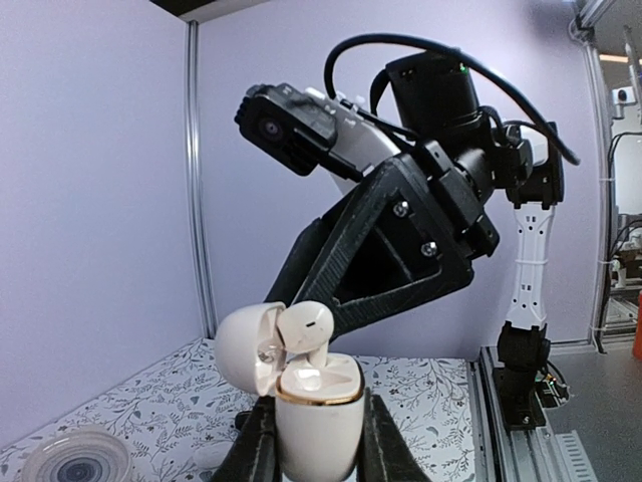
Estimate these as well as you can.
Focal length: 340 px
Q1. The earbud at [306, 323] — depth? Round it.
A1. I'd say 9 centimeters.

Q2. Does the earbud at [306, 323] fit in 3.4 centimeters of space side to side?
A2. Yes.

